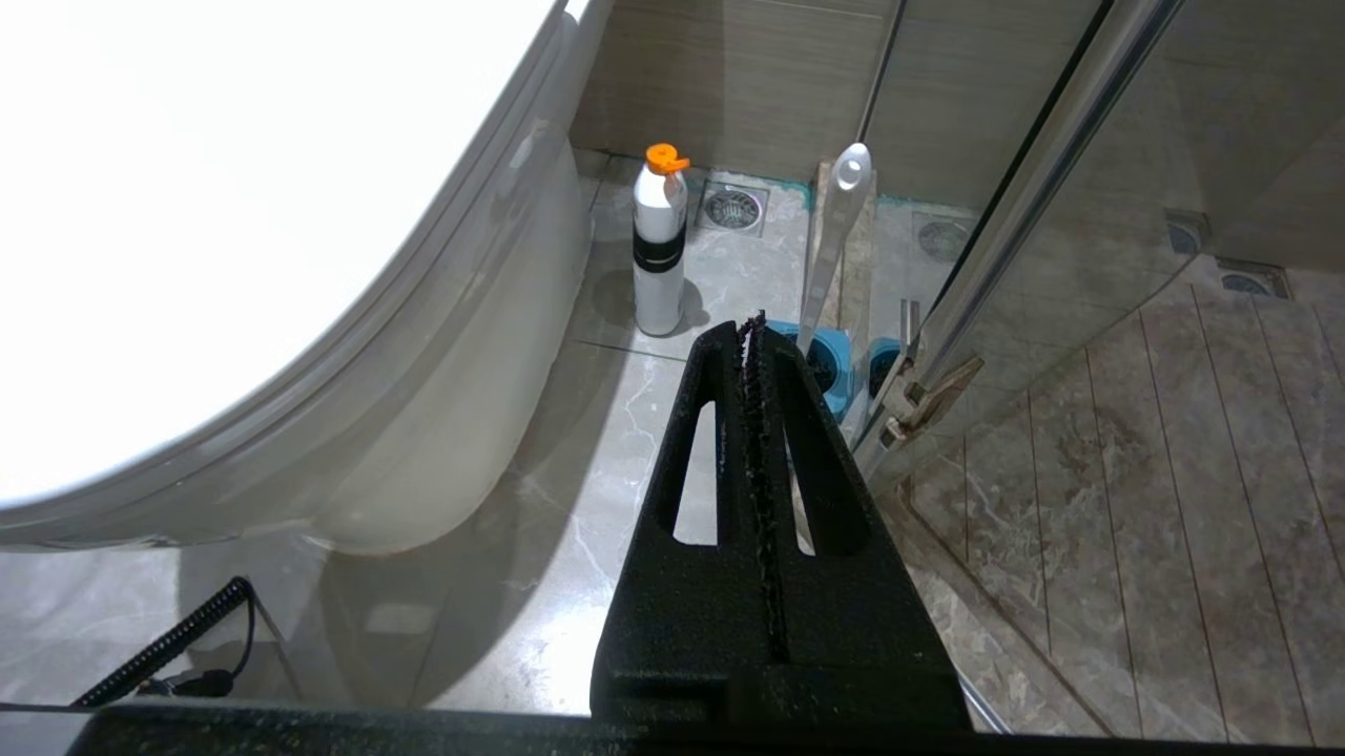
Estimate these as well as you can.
Could you tell me the width of the white bottle @ (660, 185) (centimetres)?

5.1

How far back from the lens is the white bottle @ (660, 185) (centimetres)?

63.0

